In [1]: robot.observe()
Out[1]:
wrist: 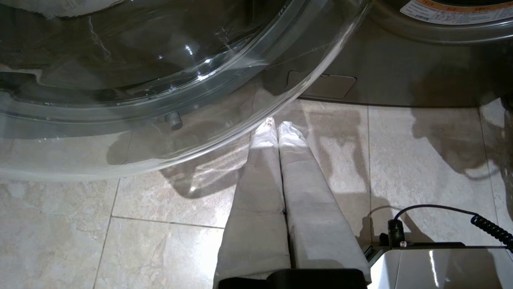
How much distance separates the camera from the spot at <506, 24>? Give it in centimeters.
about 54.5 cm
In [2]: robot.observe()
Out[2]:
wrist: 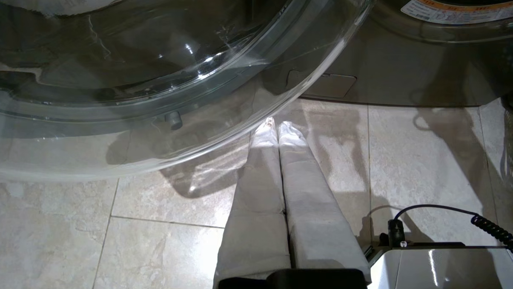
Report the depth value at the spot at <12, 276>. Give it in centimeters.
about 67.8 cm
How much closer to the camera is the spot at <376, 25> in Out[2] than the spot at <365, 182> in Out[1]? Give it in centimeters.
23.5 cm
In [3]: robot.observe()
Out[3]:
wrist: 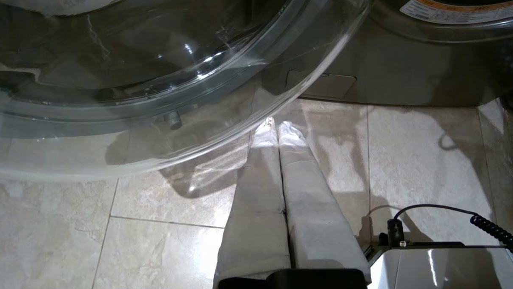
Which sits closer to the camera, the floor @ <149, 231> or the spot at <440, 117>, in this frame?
the floor @ <149, 231>
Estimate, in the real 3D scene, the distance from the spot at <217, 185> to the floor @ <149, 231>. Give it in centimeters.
about 21.4 cm
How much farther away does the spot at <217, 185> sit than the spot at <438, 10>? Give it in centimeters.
about 22.5 cm
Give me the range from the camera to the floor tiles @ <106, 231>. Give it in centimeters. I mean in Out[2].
about 71.8 cm
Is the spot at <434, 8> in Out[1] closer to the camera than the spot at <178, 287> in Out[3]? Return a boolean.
true
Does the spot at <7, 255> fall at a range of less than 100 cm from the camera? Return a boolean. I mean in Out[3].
true
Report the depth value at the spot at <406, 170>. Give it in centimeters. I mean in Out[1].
about 78.9 cm
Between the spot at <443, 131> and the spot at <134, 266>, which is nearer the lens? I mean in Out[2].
the spot at <134, 266>
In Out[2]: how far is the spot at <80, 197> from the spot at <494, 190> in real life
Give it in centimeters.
about 113.8 cm
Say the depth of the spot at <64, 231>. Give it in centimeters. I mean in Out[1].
about 71.7 cm
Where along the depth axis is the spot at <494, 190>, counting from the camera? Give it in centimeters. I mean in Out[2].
about 77.7 cm
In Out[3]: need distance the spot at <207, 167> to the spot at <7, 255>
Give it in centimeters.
about 55.6 cm
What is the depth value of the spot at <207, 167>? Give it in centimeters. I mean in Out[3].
about 77.7 cm
